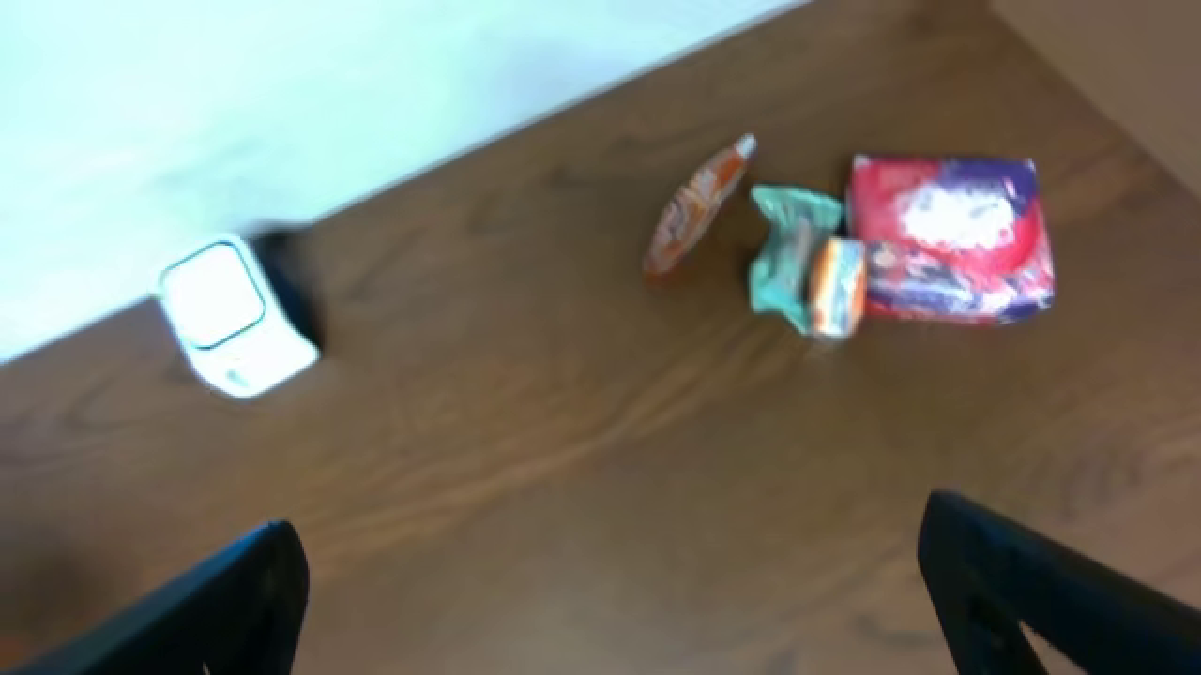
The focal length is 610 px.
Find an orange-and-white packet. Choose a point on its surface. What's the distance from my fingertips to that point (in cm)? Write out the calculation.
Where the fingertips would meet: at (593, 558), depth: about 9.5 cm
Orange-and-white packet: at (689, 214), depth: about 52.4 cm
Forward = object depth - fingertip depth = 52.4 - 9.5 = 42.9 cm
Right of the fingertips: about 8.2 cm
Down from the fingertips: about -13.8 cm
Distance = sqrt(forward^2 + right^2 + down^2) = sqrt(42.9^2 + 8.2^2 + (-13.8)^2) = 45.8 cm
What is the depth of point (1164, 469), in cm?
42.0
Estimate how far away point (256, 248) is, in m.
0.639
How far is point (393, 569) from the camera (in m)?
0.487
